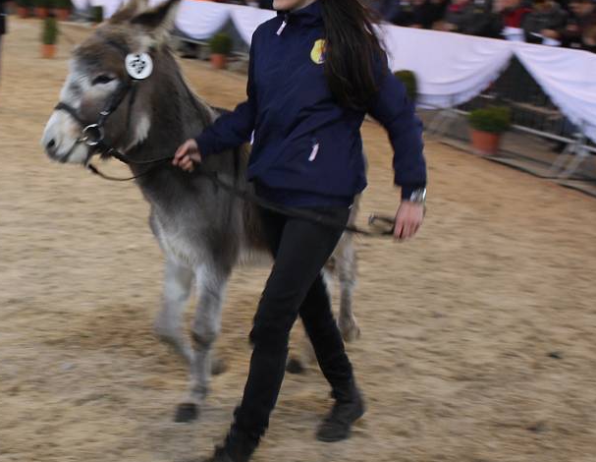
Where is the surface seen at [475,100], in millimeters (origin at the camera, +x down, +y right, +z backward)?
(-1849, 2524, -13517)

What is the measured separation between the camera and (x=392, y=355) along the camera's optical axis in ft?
18.0

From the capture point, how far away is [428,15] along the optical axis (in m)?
15.6

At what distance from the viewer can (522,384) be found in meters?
5.21

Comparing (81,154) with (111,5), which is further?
(111,5)

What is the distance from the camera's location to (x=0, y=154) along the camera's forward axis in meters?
10.1

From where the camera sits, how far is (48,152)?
3.88 metres

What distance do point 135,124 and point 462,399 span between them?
220 centimetres

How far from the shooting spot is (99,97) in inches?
156

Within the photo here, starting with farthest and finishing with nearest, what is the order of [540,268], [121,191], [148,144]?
[121,191] > [540,268] > [148,144]

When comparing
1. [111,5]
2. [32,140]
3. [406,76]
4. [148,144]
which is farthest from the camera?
[111,5]

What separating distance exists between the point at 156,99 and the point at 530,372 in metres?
2.68

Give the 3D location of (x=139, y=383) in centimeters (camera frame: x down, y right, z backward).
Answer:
(77, -80, -479)

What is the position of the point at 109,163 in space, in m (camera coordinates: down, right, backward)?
(-0.70, -1.97, -9.83)

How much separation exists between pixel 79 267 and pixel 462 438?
322cm

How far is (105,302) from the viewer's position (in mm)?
5963

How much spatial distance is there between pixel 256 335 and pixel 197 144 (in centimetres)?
86

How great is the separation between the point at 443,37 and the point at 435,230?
5.93 metres

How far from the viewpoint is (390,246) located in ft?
26.0

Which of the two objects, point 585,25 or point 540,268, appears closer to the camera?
point 540,268

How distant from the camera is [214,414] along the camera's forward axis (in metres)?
4.47

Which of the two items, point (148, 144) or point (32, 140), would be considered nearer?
point (148, 144)

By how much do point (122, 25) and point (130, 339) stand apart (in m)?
2.00
